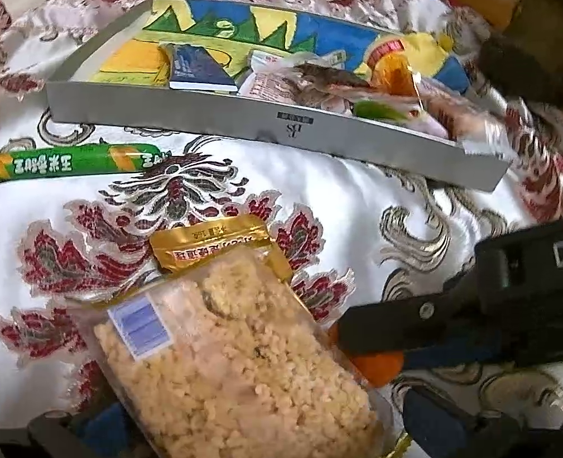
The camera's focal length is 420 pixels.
Which is nearest the camera out of the green stick at x=57, y=164 and the spot at x=510, y=429?
the spot at x=510, y=429

What's the camera depth reading for the spot at x=440, y=156? No need to be exact.
281 millimetres

Which one is less deep in the scene, the spot at x=236, y=5 or the spot at x=20, y=313?
the spot at x=20, y=313

